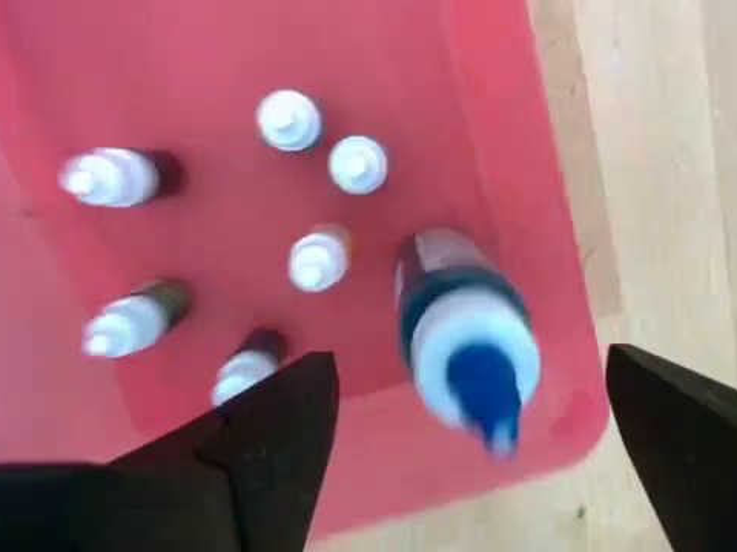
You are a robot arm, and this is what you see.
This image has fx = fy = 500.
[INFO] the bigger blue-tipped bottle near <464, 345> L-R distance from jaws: 0.3 cm to the left
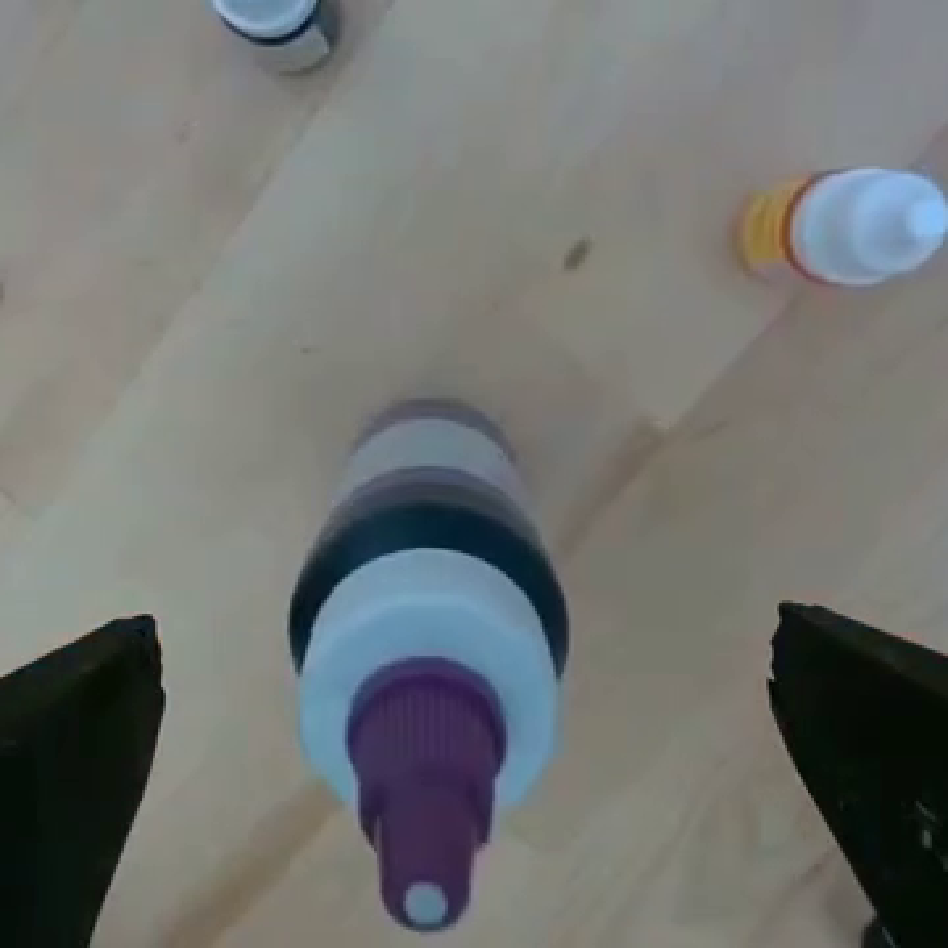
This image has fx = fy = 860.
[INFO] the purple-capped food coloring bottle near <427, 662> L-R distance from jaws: 0.6 cm to the left
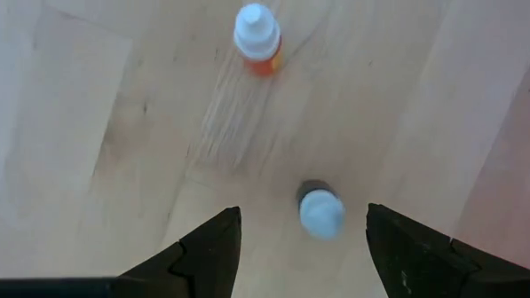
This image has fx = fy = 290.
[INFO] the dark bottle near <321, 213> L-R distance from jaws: 0.8 cm to the right
